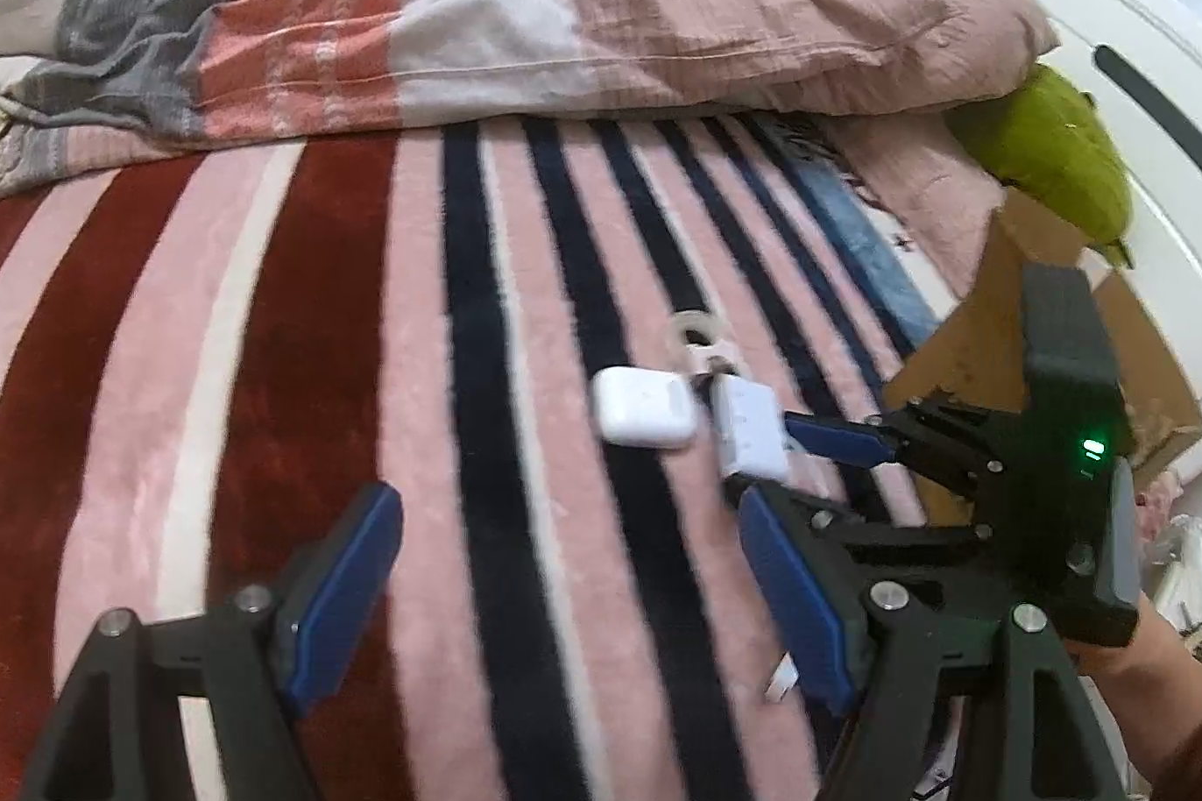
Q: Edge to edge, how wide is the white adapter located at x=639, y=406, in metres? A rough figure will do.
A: Around 0.05 metres.
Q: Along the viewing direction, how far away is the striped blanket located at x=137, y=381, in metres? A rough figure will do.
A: Around 0.20 metres.
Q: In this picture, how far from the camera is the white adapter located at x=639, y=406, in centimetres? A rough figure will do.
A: Around 26 centimetres.
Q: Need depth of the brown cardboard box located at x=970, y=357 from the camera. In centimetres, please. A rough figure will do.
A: Around 26 centimetres.
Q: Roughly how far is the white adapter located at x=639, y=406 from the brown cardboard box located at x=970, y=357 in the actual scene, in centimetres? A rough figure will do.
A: Around 21 centimetres.
